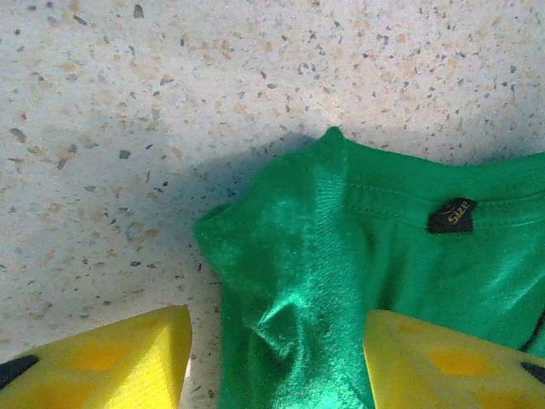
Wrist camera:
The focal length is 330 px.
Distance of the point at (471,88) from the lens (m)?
Maybe 0.152 m.

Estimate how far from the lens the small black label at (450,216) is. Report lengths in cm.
The depth is 12.8 cm.

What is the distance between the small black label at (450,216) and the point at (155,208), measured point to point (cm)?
Around 10.8 cm, point to point.

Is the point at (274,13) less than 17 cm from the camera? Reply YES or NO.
YES.

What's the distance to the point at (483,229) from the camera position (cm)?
13.4 cm or so.

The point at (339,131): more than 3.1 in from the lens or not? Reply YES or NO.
YES.

